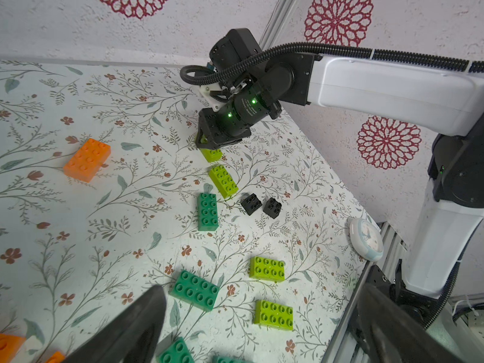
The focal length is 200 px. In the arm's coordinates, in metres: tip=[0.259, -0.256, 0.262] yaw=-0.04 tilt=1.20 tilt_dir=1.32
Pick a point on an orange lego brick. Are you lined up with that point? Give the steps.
Orange lego brick: at (82, 167)
Spot straight below the gripper: (172, 333)
Gap right in the image ≈ -0.185 m
Gap up in the image ≈ 0.185 m
Image right, in the arm's axes = (cos(yaw), sin(yaw)) = (cos(-0.04), sin(-0.04)) = (0.999, -0.040)
Image up, in the arm's axes = (-sin(yaw), cos(yaw)) = (0.040, 0.999)
Move = gap right × image right + gap up × image up = -0.185 × (0.999, -0.040) + 0.185 × (0.040, 0.999) = (-0.177, 0.192) m
Target = tip + move = (0.259, -0.256) + (-0.177, 0.192) = (0.082, -0.064) m
Length of the move = √((-0.177)² + 0.192²) = 0.261 m
Lined up (within 0.02 m)? 0.261 ≥ 0.02, so no
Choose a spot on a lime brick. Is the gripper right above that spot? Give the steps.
Lime brick: at (266, 269)
Spot straight below the gripper: (172, 333)
Gap right in the image ≈ 0.130 m
Gap up in the image ≈ 0.091 m
Image right, in the arm's axes = (cos(yaw), sin(yaw)) = (cos(-0.04), sin(-0.04)) = (0.999, -0.040)
Image up, in the arm's axes = (-sin(yaw), cos(yaw)) = (0.040, 0.999)
Move = gap right × image right + gap up × image up = 0.130 × (0.999, -0.040) + 0.091 × (0.040, 0.999) = (0.134, 0.086) m
Target = tip + move = (0.259, -0.256) + (0.134, 0.086) = (0.393, -0.170) m
Length of the move = √(0.134² + 0.086²) = 0.159 m
Lined up (within 0.02 m)? 0.159 ≥ 0.02, so no
